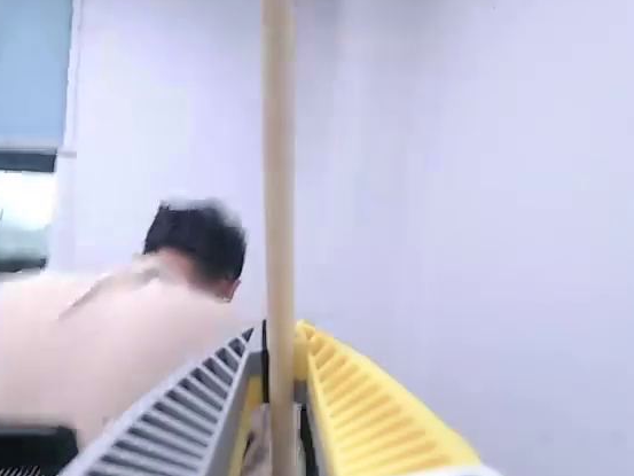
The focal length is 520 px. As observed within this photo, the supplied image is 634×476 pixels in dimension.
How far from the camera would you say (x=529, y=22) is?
101.5cm

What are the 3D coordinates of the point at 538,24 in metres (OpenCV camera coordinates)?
(0.414, -0.400, 0.995)

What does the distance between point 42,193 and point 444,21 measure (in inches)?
83.71

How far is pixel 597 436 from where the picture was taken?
92.6 cm

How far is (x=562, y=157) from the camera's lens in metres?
0.958

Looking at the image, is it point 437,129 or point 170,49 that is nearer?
point 437,129

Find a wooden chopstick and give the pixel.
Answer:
[278, 199]

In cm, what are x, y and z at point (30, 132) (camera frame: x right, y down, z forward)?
(-135.3, -49.8, 243.8)

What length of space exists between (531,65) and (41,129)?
2.229 metres

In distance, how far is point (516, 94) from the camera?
3.438ft

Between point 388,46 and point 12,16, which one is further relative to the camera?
point 12,16

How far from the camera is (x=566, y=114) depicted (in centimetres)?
94.5

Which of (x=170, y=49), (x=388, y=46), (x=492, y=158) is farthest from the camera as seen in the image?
(x=170, y=49)

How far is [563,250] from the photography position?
967 mm

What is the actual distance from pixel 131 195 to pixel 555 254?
1485mm

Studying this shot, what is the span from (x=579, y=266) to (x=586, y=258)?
22 mm

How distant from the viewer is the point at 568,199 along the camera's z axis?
0.952 meters

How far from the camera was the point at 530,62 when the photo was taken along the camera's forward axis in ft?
3.330
